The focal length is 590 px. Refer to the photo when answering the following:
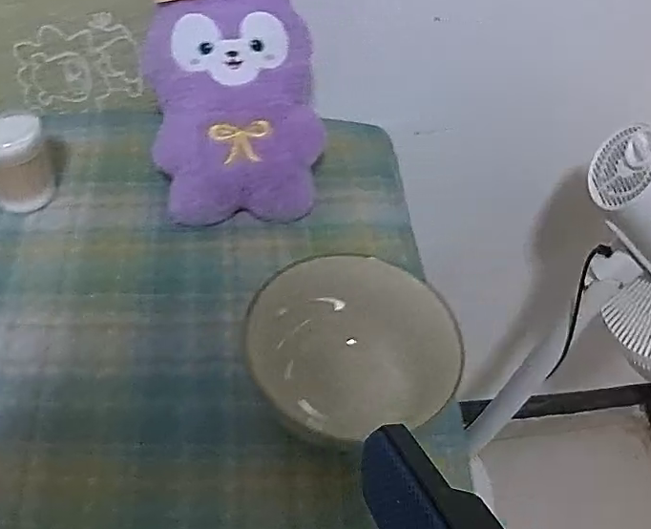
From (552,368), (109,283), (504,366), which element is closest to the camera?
(109,283)

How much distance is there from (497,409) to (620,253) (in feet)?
1.02

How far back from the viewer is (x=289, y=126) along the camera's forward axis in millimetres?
446

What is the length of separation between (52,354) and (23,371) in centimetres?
2.4

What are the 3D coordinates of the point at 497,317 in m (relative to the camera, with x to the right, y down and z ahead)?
(0.277, 0.080, 0.904)

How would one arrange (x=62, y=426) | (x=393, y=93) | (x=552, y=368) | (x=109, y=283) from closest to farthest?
1. (x=62, y=426)
2. (x=109, y=283)
3. (x=393, y=93)
4. (x=552, y=368)

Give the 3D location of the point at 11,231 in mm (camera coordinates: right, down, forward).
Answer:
(-258, -29, 438)

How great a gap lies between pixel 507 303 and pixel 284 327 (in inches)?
24.27

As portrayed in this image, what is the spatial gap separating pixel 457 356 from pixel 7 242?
0.36 m

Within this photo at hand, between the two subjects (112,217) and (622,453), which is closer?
(112,217)

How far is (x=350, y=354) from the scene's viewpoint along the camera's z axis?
1.204 ft

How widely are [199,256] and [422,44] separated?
1.000 feet

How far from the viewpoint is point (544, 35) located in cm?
55.4

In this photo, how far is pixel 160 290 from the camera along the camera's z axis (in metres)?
0.42

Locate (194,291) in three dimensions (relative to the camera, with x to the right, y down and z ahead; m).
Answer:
(-0.095, 0.020, 0.421)

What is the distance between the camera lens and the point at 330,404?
0.35m

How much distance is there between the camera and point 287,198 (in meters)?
0.46

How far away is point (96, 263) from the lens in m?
0.43

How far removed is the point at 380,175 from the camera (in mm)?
536

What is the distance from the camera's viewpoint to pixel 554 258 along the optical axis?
0.81 metres

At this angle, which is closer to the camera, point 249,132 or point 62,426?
point 62,426

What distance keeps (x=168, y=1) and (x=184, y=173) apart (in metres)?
0.14
